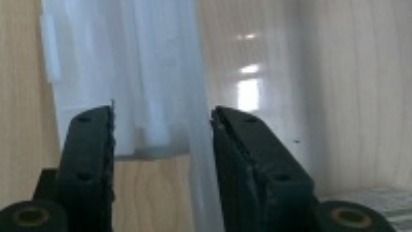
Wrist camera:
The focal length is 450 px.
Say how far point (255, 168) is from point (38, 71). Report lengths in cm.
distance from point (255, 168) to point (38, 71) is roughly 12.2 centimeters

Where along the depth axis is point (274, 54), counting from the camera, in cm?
Point (274, 54) lies at roughly 18.7 centimeters from the camera.

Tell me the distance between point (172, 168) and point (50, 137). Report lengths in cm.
The actual distance between point (172, 168) and point (50, 137) is close to 5.0 centimeters.

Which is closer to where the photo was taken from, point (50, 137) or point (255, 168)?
Measured from the camera, the closer of point (50, 137) and point (255, 168) is point (255, 168).

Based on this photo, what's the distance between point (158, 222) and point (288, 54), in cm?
A straight line from point (158, 222) to point (288, 54) would be 8.4 centimeters long.

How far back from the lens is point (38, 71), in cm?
The depth of point (38, 71) is 17.1 centimeters.

